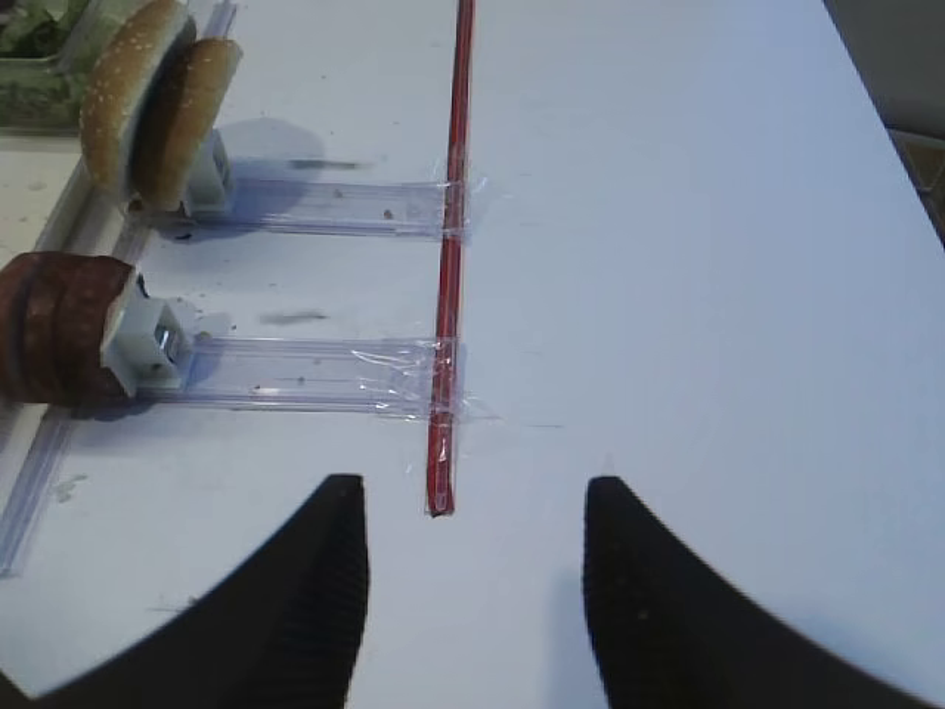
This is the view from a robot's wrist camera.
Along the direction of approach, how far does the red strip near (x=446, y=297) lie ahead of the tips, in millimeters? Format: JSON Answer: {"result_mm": 247}
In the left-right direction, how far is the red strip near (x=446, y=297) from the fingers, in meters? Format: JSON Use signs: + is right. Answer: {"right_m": -0.013}
